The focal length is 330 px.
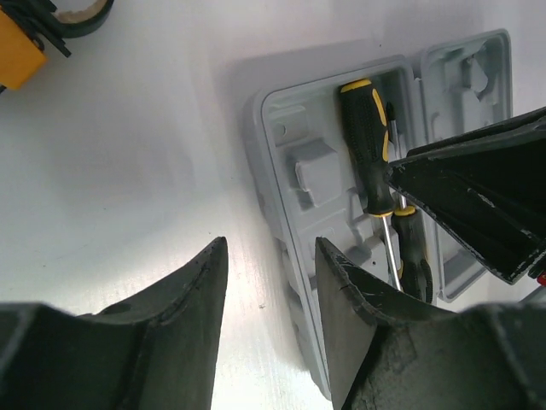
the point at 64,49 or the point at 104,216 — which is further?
the point at 104,216

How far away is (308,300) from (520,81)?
32.4 centimetres

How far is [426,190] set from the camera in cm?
16.8

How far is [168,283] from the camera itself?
0.093 m

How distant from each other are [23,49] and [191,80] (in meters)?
0.066

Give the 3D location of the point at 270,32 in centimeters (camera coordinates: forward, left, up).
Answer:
(17.8, 0.3, 9.3)

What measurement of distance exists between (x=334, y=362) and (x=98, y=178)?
0.394 ft

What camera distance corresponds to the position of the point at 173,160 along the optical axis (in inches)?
6.29

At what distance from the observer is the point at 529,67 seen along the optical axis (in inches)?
13.35

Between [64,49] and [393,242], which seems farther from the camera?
[393,242]

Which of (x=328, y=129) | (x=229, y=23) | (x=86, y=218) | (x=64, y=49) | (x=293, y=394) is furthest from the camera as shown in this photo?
(x=293, y=394)

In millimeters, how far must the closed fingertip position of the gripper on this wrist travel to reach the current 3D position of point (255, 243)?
43

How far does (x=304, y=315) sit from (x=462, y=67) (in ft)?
0.784

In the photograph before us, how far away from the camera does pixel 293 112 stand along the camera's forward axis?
0.186 meters

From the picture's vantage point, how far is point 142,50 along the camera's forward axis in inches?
5.73

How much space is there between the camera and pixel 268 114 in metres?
0.168

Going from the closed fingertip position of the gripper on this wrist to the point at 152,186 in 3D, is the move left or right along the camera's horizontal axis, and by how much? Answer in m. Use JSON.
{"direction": "left", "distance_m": 0.056}

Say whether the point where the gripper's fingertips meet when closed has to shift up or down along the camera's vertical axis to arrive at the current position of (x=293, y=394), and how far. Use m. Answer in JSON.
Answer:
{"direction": "down", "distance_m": 0.109}

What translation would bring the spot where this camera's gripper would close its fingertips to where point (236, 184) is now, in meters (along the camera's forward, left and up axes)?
(0.030, 0.019, 0.030)

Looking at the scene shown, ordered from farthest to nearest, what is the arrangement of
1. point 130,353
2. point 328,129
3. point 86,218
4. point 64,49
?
point 328,129 → point 86,218 → point 64,49 → point 130,353

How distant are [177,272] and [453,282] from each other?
260mm

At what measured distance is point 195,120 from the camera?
6.40 inches

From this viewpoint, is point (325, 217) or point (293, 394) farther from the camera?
point (293, 394)

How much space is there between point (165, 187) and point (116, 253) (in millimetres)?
37

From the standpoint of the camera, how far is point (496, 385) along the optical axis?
0.110 ft

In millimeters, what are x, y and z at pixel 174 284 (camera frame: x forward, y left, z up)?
(92, 28, -22)

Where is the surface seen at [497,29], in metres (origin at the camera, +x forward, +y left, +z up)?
(0.270, -0.182, 0.144)
